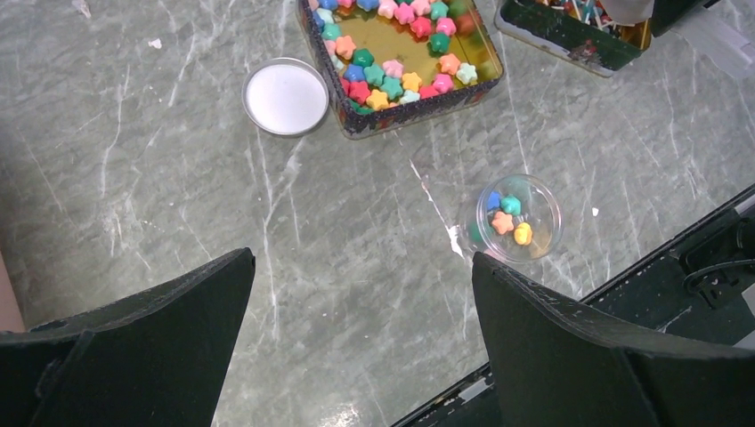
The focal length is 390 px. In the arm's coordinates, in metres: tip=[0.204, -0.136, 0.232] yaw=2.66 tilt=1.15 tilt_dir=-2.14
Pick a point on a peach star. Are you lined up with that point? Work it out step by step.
Peach star: pixel (501, 222)
Spot straight below the gripper: (322, 293)
Offset right in the picture ≈ 0.176 m
Offset up in the picture ≈ 0.073 m
Picture right, in the arm's axes = (cos(yaw), sin(yaw)) = (cos(2.66), sin(2.66)) = (-0.886, 0.463)
Picture up, in the arm's axes = (-sin(yaw), cos(yaw)) = (-0.463, -0.886)
Move = offset right · picture right + offset up · picture up = 0.176 · (-0.886, 0.463) + 0.073 · (-0.463, -0.886) = (-0.190, 0.017) m
Target = tip + move = (0.204, -0.136) + (-0.190, 0.017) = (0.014, -0.119) m
Length of the move = √((-0.190)² + 0.017²) = 0.191 m
Lined up (within 0.02 m)? 0.191 ≥ 0.02, so no
